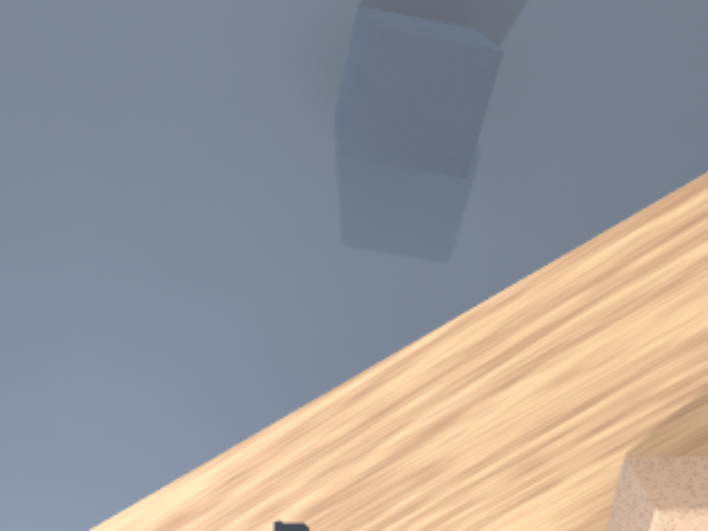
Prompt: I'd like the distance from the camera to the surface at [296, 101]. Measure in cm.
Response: Around 18.2cm

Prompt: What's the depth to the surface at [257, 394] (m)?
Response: Around 0.218m

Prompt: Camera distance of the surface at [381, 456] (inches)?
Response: Around 9.2in

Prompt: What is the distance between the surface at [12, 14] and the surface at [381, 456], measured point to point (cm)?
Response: Around 15.5cm

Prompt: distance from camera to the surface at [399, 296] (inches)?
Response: Around 8.2in

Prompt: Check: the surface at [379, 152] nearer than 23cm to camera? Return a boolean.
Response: True

